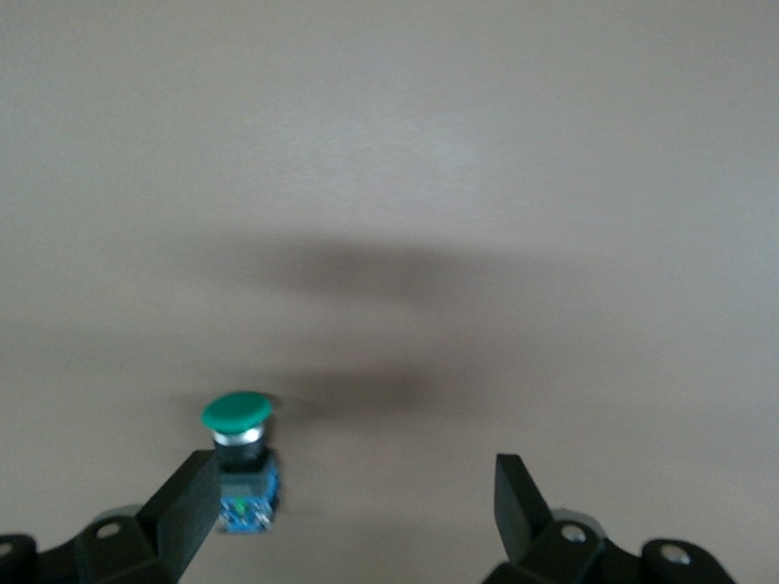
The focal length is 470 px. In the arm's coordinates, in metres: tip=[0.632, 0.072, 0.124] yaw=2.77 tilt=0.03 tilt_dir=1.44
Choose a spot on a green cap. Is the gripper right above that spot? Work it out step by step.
Green cap: pixel (236, 413)
Spot straight below the gripper: (371, 361)
Offset right in the image: about -0.078 m
Offset up in the image: about -0.023 m
Image right, in the arm's axes = (cos(yaw), sin(yaw)) = (cos(2.77), sin(2.77)) = (-0.932, 0.363)
Image up, in the arm's axes = (-sin(yaw), cos(yaw)) = (-0.363, -0.932)
Move = offset right * image right + offset up * image up = -0.078 * (-0.932, 0.363) + (-0.023) * (-0.363, -0.932) = (0.081, -0.007) m
New position = tip + move = (0.632, 0.072) + (0.081, -0.007) = (0.713, 0.065) m
Distance to move = sqrt(0.081^2 + (-0.007)^2) = 0.081 m
Lined up (within 0.02 m)? 0.081 >= 0.02, so no
